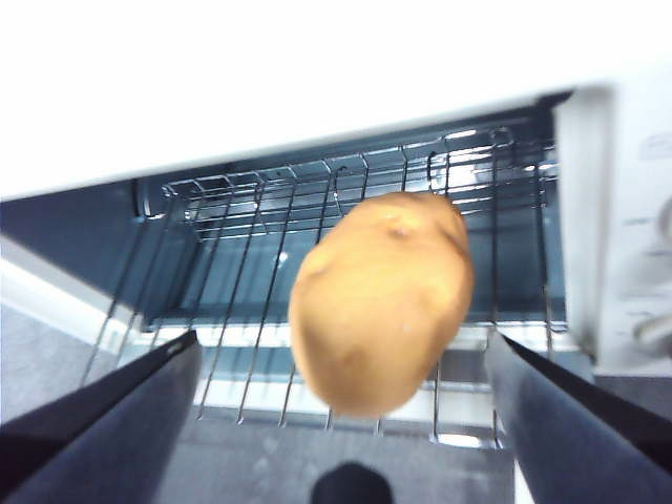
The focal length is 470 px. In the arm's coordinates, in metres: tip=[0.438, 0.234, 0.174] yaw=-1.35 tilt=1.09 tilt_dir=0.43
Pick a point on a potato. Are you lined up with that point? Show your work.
Potato: pixel (380, 299)
Going straight down, the gripper lands at: (366, 370)
Error right in the picture ≈ 0.008 m
Error up in the picture ≈ 0.020 m
Picture right, in the arm's axes = (cos(yaw), sin(yaw)) = (cos(-1.35), sin(-1.35)) = (0.219, -0.976)
Picture up, in the arm's axes = (-sin(yaw), cos(yaw)) = (0.976, 0.219)
Move = error right × picture right + error up × picture up = 0.008 × (0.219, -0.976) + 0.020 × (0.976, 0.219) = (0.021, -0.003) m
Goal = tip + move = (0.438, 0.234) + (0.021, -0.003) = (0.459, 0.231) m
Length of the move = √(0.021² + (-0.003)²) = 0.021 m
Lined up (within 0.02 m)? 0.021 ≥ 0.02, so no
